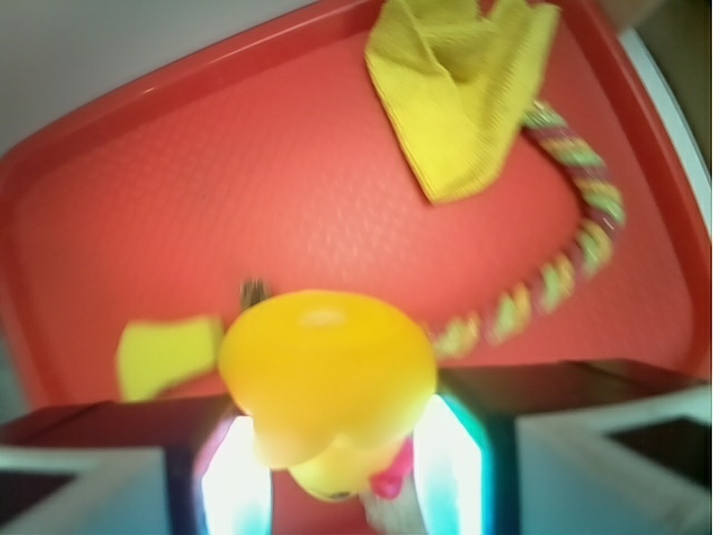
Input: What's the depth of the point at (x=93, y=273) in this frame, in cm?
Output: ~21.0 cm
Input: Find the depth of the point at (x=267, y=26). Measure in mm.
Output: ~197 mm
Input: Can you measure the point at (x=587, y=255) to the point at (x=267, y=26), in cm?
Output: ~21.8 cm
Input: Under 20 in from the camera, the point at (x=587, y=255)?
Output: Yes
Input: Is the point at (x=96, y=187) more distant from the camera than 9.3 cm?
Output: Yes
